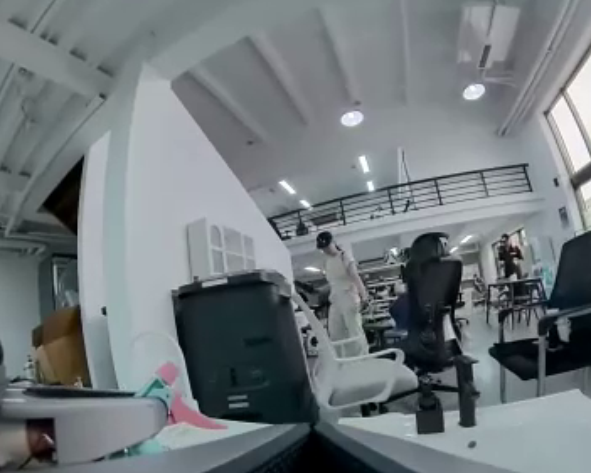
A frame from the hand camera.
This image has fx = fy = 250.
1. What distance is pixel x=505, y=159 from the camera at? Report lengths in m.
The depth of pixel x=505, y=159 is 4.856 m.
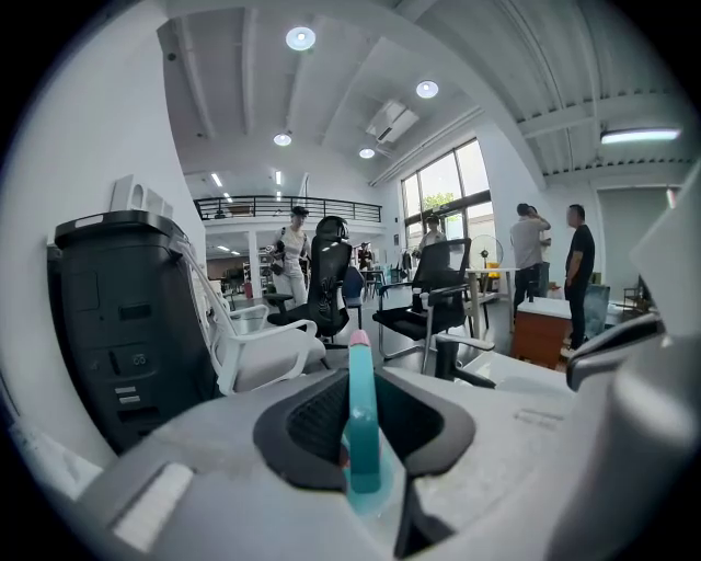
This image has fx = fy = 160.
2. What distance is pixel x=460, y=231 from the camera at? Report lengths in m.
The depth of pixel x=460, y=231 is 3.857 m.
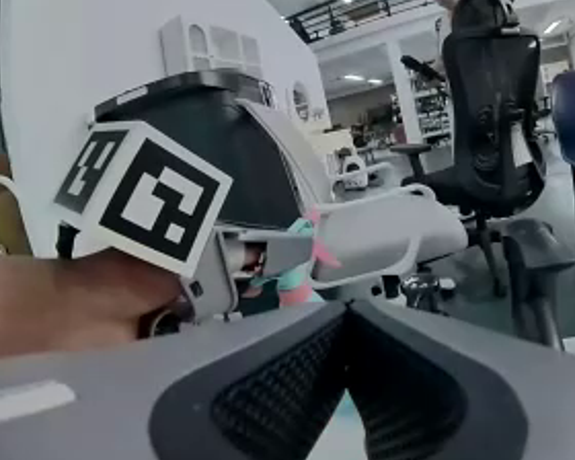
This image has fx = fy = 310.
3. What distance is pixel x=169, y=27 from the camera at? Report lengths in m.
The depth of pixel x=169, y=27 is 2.037 m.
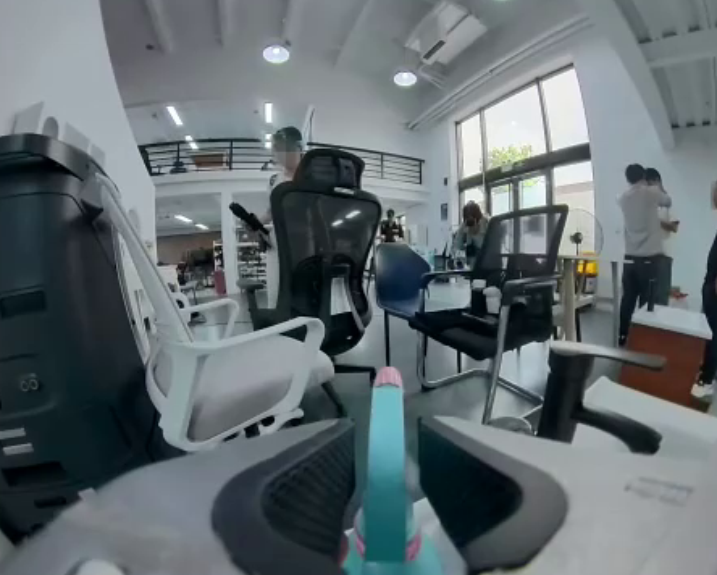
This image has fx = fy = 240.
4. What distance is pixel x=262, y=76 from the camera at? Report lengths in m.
The depth of pixel x=262, y=76 is 4.168 m.
